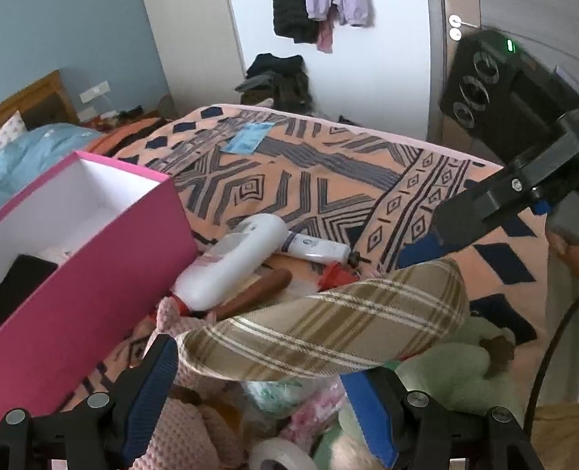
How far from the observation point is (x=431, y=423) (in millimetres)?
61

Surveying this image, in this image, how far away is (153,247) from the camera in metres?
0.247

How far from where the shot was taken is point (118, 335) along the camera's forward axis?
0.235 m

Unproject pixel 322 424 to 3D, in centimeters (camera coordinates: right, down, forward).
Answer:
(2.2, 11.1, 15.5)

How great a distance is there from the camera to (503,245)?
29.1 centimetres

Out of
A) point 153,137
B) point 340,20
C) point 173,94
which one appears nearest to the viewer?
point 153,137

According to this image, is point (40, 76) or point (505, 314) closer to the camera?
point (505, 314)

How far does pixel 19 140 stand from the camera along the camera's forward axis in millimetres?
1075

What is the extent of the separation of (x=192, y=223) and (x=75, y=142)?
1073 mm

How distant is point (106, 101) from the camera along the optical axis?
5.615 feet

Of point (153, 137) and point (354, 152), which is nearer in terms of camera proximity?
point (354, 152)

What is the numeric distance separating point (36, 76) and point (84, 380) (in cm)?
204.3

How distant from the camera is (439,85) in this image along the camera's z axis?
1.138 m

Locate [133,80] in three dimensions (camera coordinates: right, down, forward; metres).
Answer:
(-1.088, -1.157, 1.817)

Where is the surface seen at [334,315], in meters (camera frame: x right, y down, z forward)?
(0.013, 0.023, 0.085)

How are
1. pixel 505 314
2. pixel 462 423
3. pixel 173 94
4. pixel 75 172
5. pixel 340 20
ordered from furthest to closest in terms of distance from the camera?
pixel 173 94 → pixel 340 20 → pixel 75 172 → pixel 505 314 → pixel 462 423

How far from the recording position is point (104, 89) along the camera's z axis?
1.663m

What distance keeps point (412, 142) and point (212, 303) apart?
1.344 ft

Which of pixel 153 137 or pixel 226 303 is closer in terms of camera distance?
pixel 226 303

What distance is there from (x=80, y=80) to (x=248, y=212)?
6.590 ft

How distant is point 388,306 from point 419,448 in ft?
0.137

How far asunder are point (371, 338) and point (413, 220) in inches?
10.99

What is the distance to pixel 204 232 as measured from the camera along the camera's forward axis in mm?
340
